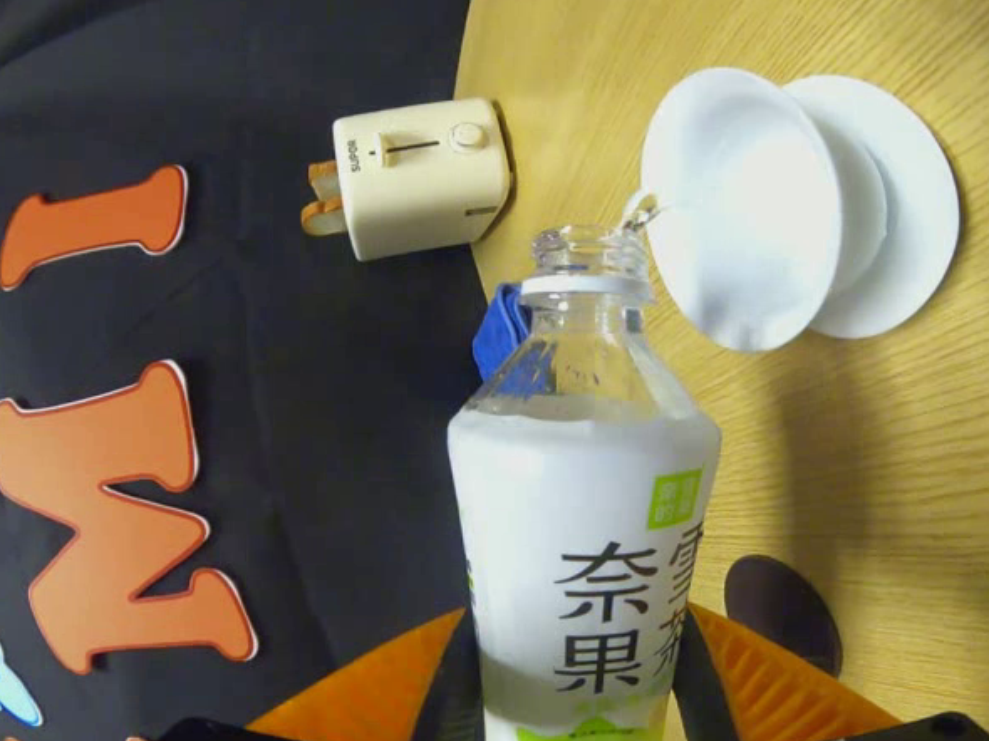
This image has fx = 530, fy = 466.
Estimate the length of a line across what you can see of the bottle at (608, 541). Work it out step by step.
Actual size ~ 5.0 cm
Edges: (465, 541), (699, 541)
Size in the image = 699 - 465 = 234 px
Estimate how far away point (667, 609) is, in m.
0.109
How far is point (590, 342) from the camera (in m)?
0.111
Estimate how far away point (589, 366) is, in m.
0.108
